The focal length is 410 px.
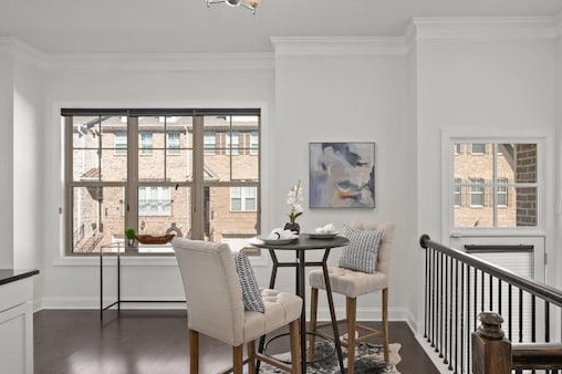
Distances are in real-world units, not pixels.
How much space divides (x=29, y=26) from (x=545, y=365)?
4883mm

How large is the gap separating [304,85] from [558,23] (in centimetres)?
244

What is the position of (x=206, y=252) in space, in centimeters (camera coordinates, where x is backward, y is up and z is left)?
(-201, -32, 36)

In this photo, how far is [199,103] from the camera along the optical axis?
4865 mm

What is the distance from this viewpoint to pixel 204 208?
4.97m

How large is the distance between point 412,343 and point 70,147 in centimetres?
438

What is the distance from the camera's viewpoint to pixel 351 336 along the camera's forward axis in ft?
8.97

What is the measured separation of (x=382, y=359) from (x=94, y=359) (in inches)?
91.4

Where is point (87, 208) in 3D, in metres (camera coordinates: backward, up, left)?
(-5.06, -0.26, 2.32)

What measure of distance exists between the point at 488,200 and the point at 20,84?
197 inches

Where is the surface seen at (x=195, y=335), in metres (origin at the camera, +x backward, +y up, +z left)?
(-2.21, -0.80, 0.46)

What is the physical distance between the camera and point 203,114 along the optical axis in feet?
16.1

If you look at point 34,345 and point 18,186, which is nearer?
point 34,345

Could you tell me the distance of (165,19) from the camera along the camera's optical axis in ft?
13.0

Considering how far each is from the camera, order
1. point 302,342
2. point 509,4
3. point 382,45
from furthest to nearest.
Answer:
point 382,45 → point 509,4 → point 302,342

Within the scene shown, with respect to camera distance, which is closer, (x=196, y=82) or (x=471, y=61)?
(x=471, y=61)

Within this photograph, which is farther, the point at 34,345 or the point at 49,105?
the point at 49,105

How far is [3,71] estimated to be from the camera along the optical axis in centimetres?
452

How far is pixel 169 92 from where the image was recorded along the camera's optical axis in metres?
4.89

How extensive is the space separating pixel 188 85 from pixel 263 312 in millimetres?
3420

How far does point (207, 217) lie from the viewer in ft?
16.3

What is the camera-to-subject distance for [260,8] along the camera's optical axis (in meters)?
3.73

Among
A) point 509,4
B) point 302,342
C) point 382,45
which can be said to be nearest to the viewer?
point 302,342
